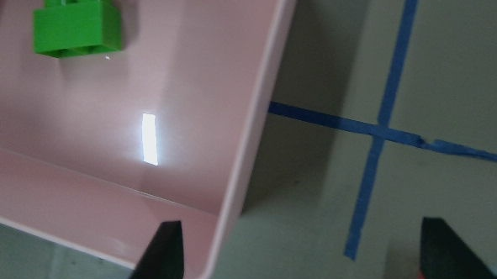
Operator: Teleop check — nudging the hand 30 cm forward, would it still be short of the pink box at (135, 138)?
[A] No
[B] Yes
Robot: [A]
Operator: on the wrist cam picture how far up or down is the green block from where the fingers aim
[A] 9.1 cm down
[B] 9.1 cm up
Robot: [B]
Operator: In gripper-forward terms, how far away is the green block from the tips?
[A] 16.9 cm
[B] 8.7 cm
[C] 4.5 cm
[D] 2.3 cm
Robot: [A]
Operator: What lateral offset do the fingertips have to make up to be aligned with the pink box?
[A] 13.1 cm to the left
[B] 13.1 cm to the right
Robot: [A]
